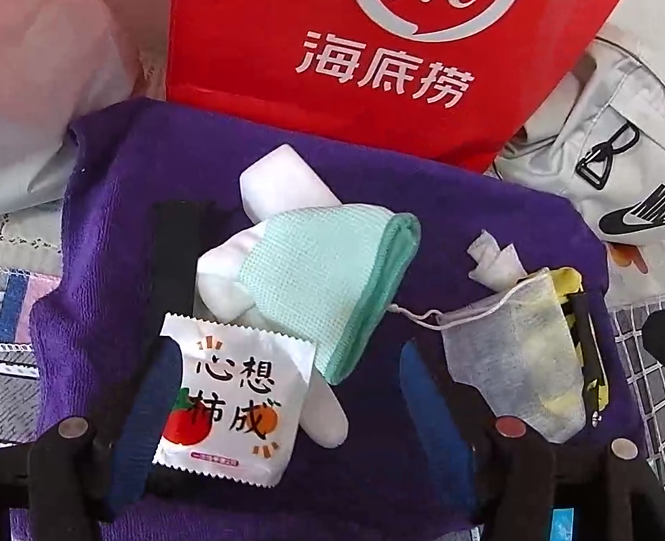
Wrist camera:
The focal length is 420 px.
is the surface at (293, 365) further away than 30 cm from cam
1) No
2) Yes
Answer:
1) No
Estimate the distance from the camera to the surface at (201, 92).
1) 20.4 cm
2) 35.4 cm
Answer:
1) 20.4 cm
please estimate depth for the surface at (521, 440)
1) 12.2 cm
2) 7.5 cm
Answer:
2) 7.5 cm
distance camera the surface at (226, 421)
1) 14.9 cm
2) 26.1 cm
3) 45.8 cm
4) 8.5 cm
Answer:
1) 14.9 cm
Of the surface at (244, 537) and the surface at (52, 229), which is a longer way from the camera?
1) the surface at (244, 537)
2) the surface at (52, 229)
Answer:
2) the surface at (52, 229)
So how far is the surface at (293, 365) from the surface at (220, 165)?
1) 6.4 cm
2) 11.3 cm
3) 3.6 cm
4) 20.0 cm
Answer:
2) 11.3 cm
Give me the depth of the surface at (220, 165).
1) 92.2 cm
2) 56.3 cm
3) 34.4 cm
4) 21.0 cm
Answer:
4) 21.0 cm
